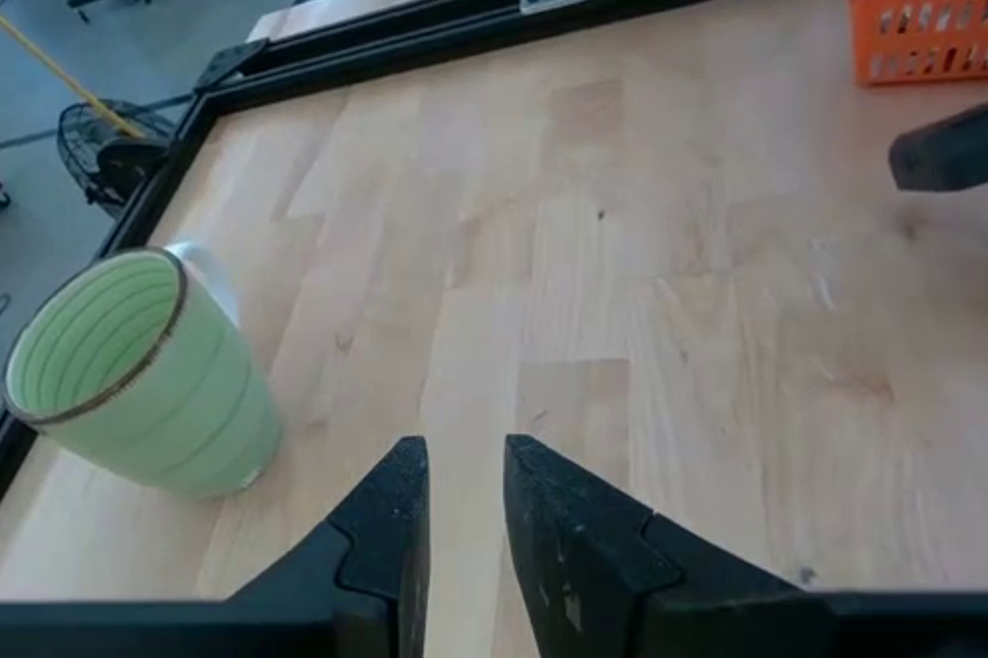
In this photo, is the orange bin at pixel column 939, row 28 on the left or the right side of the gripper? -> right
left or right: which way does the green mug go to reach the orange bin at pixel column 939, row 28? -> right
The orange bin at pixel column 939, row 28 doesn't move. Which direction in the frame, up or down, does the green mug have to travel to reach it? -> up
